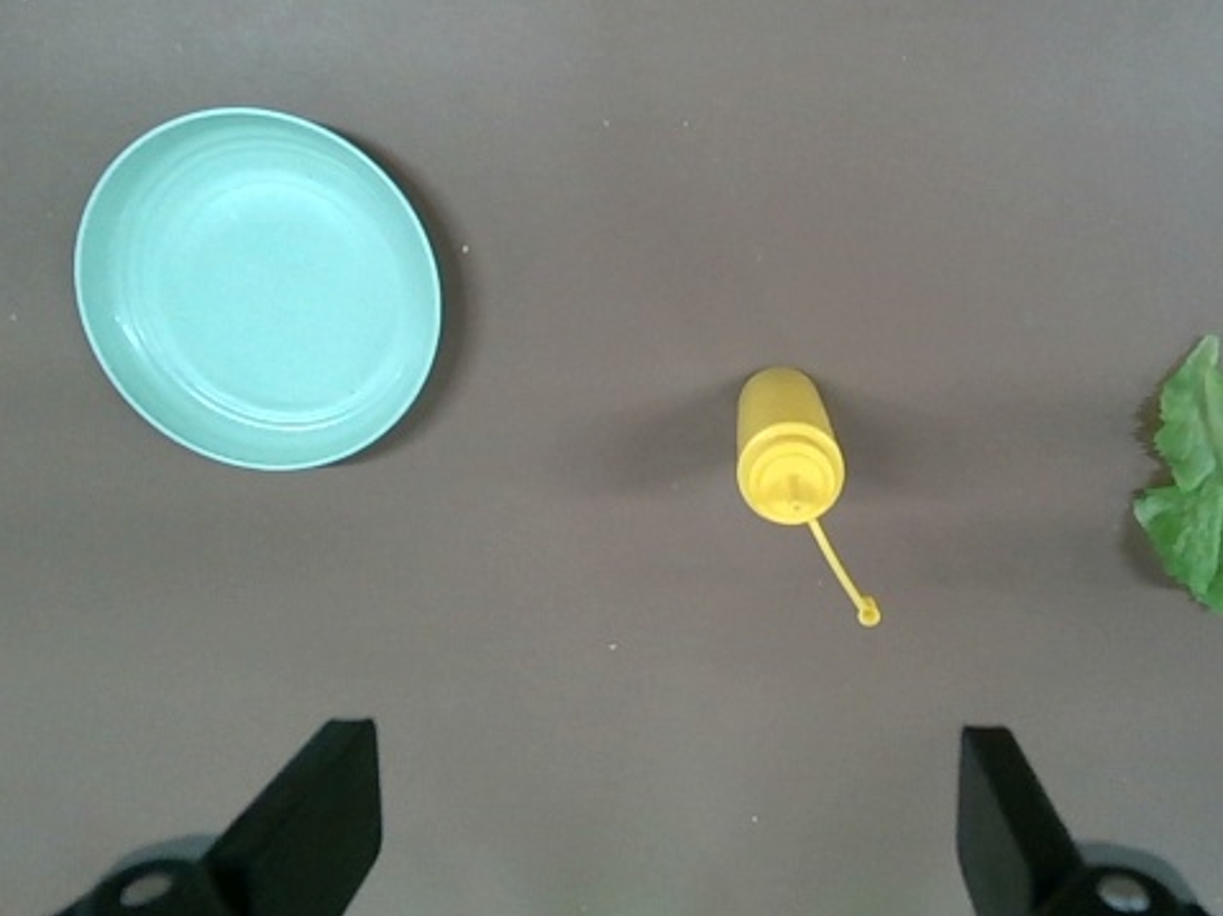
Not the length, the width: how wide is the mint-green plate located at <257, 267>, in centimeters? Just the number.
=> 19.8
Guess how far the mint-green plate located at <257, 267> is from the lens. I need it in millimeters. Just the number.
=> 552
